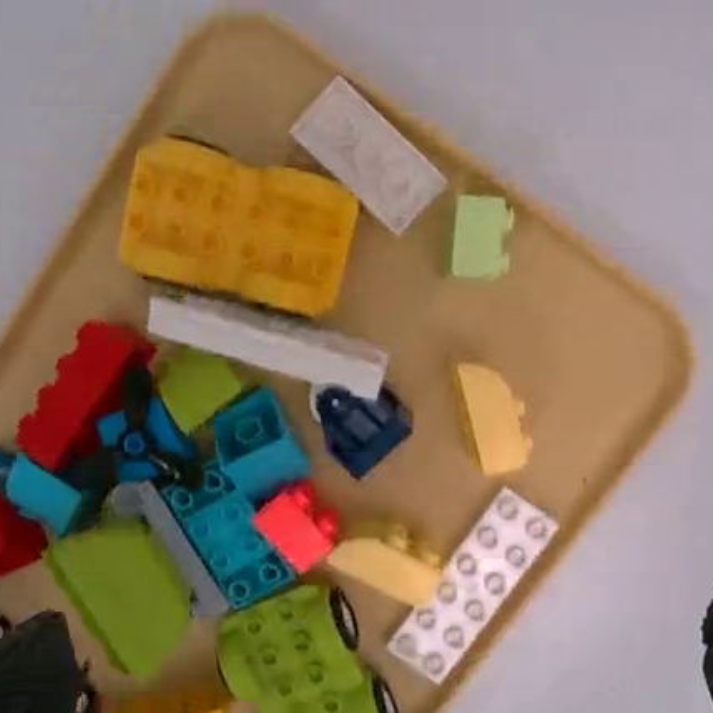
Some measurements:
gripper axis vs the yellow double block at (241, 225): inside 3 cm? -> No
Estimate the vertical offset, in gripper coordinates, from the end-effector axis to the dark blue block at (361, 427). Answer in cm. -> down: 5.5
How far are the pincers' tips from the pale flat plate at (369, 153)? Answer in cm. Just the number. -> 23.3
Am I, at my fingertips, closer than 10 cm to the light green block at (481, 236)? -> No
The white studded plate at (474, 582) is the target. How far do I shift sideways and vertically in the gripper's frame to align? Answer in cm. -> right: 4.0 and down: 13.7
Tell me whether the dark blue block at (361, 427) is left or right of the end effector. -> left
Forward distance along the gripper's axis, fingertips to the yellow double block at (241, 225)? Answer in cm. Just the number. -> 21.0
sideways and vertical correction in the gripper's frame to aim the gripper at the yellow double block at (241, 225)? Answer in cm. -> left: 6.3 and up: 2.0
